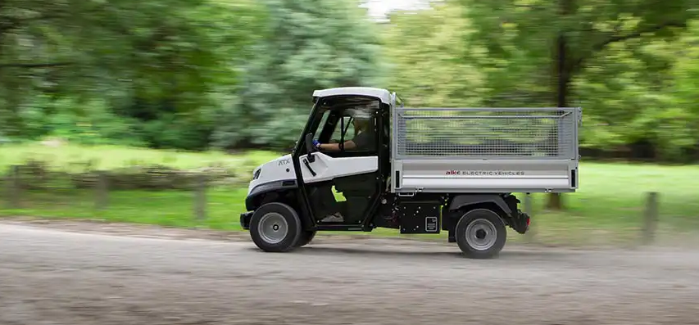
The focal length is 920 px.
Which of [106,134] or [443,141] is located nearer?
[443,141]

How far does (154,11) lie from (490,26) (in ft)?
24.8

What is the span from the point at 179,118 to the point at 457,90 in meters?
9.12

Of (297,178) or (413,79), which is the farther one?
(413,79)

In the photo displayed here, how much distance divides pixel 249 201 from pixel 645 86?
10.4 meters

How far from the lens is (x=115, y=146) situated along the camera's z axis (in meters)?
38.0

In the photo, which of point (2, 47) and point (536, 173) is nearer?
point (536, 173)

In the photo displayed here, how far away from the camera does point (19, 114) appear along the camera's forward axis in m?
24.4

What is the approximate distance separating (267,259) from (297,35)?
24.8 metres

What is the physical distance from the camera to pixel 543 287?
9.93 m

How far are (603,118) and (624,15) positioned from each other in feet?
10.5

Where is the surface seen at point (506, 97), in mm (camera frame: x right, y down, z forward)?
(3444, -1436, 19933)

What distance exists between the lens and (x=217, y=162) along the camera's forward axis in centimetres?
3046

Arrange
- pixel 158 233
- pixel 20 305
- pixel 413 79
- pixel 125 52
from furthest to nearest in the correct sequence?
pixel 413 79, pixel 125 52, pixel 158 233, pixel 20 305

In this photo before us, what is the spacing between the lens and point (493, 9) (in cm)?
1868

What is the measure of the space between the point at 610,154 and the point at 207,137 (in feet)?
59.7

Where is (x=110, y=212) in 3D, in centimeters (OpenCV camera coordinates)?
(-502, 105, 1967)

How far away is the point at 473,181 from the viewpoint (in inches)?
499

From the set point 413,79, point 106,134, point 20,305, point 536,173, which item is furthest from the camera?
point 106,134

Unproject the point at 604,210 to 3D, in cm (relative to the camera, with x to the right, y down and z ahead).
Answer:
(581, 110, 2061)

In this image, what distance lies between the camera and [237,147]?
124ft

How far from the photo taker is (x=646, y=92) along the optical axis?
20.6 metres

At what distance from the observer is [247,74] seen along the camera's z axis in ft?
117
